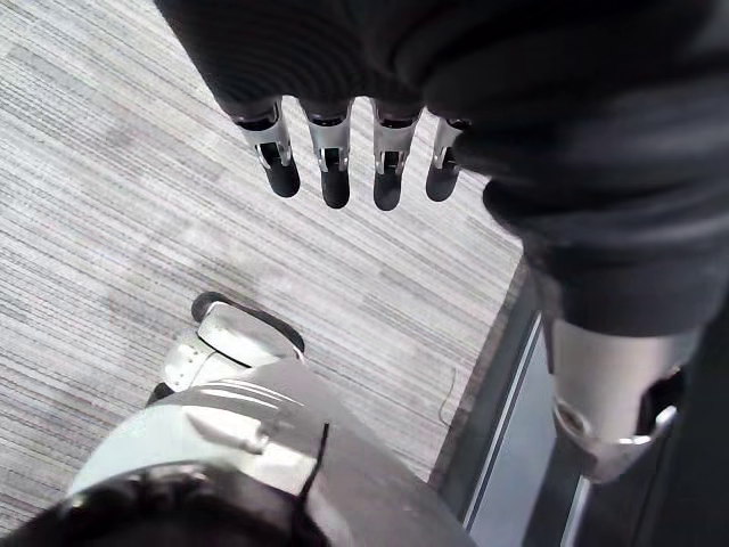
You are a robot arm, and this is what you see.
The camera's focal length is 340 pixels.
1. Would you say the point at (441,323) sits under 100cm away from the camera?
Yep
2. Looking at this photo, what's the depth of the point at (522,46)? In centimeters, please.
Approx. 4.9cm
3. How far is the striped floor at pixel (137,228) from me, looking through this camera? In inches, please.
Approx. 20.8in
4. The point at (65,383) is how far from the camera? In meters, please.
Approx. 0.488m
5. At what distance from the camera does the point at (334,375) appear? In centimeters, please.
Approx. 60.4cm
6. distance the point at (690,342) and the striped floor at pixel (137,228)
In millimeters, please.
Approx. 629mm
